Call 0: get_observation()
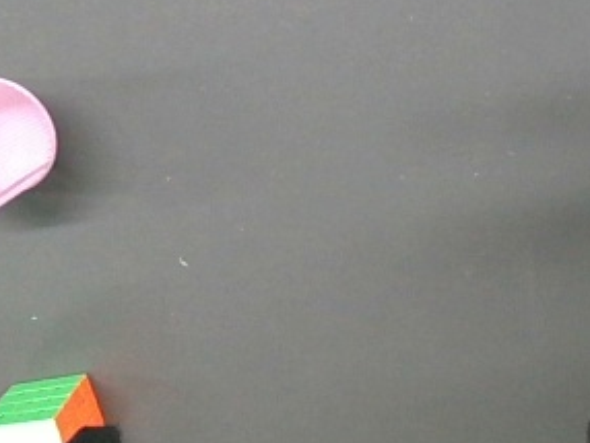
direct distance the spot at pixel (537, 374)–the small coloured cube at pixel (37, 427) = 35.2 centimeters.
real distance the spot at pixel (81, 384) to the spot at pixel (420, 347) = 25.1 centimeters.
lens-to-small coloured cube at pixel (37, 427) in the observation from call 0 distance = 58.4 centimeters.
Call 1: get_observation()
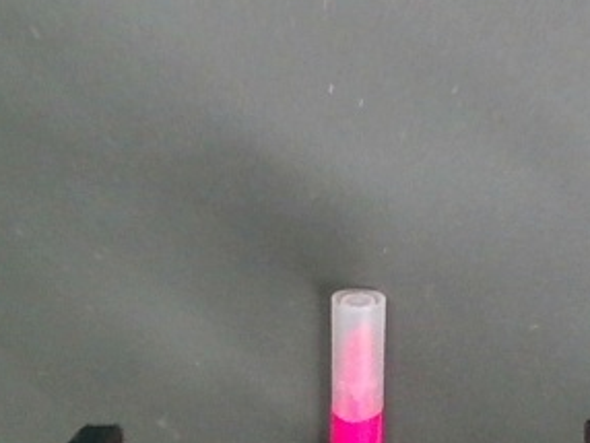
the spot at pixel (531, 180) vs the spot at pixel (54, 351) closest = The spot at pixel (531, 180).
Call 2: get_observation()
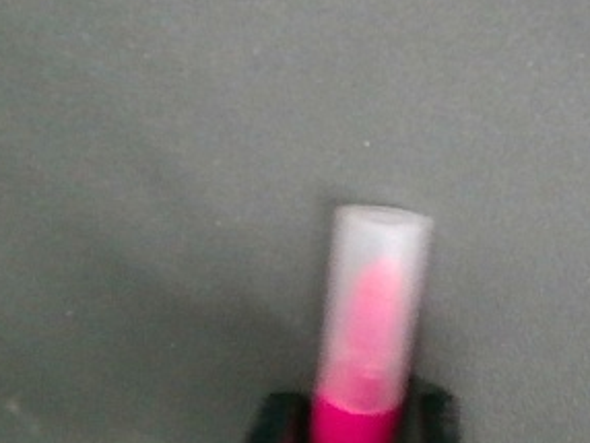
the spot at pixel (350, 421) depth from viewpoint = 14.5 centimeters.
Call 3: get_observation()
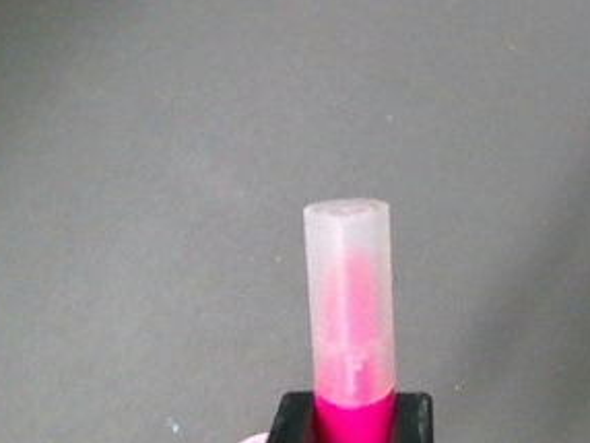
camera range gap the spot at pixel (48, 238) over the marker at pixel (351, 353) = 33.4 centimeters.
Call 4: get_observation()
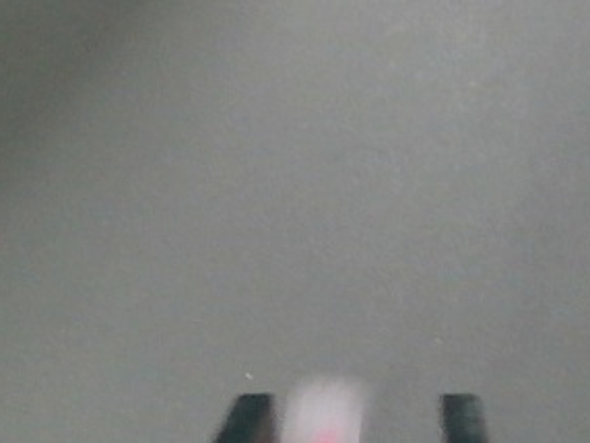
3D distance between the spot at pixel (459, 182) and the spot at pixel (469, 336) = 7.9 centimeters.
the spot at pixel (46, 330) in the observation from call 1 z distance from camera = 25.4 centimeters.
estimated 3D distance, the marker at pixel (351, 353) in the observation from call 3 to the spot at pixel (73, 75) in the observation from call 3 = 37.8 centimeters.
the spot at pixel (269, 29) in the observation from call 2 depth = 14.4 centimeters.
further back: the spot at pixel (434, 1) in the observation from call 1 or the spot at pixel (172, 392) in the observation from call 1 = The spot at pixel (172, 392) in the observation from call 1.
